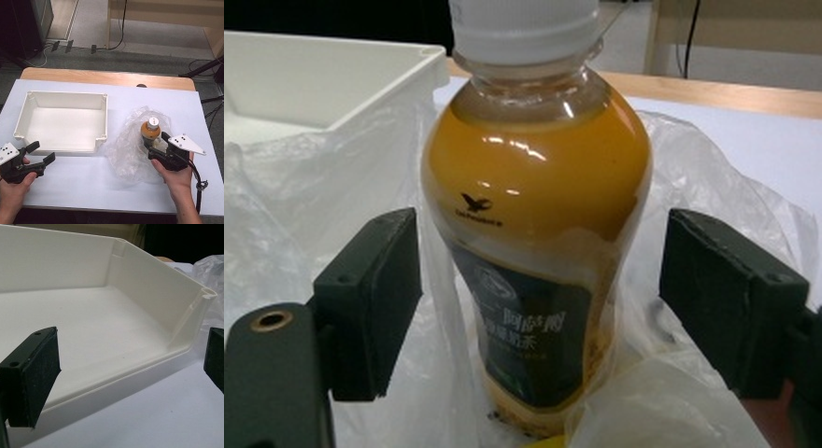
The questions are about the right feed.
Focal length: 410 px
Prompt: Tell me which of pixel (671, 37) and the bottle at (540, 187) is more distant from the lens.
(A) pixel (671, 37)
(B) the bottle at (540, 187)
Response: A

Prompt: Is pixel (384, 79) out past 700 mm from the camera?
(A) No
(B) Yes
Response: A

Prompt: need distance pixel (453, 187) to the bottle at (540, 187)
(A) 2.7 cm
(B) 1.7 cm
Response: B

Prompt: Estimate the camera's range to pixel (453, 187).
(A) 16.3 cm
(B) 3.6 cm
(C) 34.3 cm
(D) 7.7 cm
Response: D

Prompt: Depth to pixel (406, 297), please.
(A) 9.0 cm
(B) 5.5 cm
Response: A

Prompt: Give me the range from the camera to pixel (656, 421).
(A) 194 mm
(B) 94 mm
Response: B

